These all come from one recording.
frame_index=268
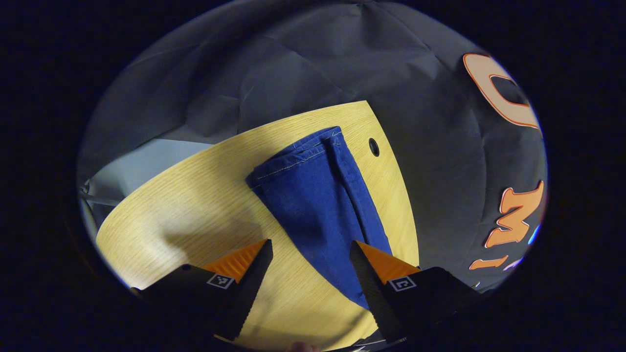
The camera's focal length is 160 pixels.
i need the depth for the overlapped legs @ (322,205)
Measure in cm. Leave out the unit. 23.5
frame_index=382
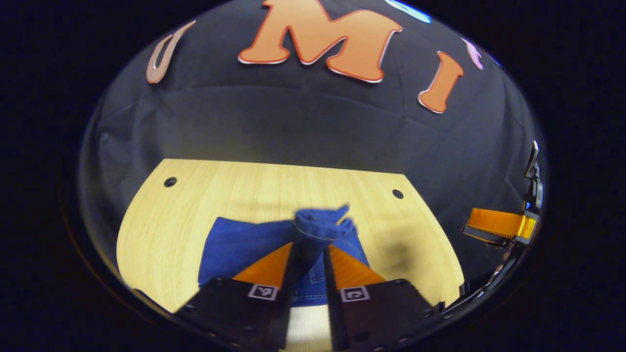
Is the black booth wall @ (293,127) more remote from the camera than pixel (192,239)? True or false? true
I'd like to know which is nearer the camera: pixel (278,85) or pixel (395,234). pixel (278,85)
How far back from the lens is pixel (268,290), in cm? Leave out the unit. 6.1
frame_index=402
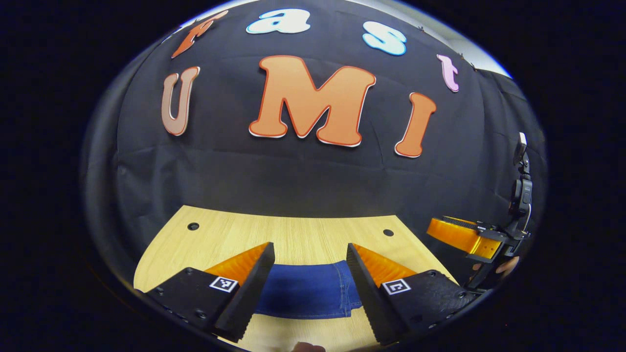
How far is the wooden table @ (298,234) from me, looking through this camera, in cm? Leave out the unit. 65.1
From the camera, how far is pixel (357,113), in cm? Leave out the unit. 48.3
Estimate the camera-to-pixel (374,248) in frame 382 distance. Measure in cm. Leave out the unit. 39.1
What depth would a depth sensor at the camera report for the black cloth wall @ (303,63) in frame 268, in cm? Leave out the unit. 40.4
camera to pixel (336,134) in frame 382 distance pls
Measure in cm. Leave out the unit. 51.3
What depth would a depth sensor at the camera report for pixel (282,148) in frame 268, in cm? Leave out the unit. 21.4
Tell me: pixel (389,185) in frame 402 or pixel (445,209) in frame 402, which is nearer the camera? pixel (389,185) in frame 402
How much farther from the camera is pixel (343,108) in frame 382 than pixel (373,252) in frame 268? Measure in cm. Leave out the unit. 31.3
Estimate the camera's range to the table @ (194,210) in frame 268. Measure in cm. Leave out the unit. 12.2
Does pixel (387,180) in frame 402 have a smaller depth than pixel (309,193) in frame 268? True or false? false
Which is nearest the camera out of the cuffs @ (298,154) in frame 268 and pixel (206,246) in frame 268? pixel (206,246) in frame 268
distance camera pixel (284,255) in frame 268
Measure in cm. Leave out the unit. 17.9
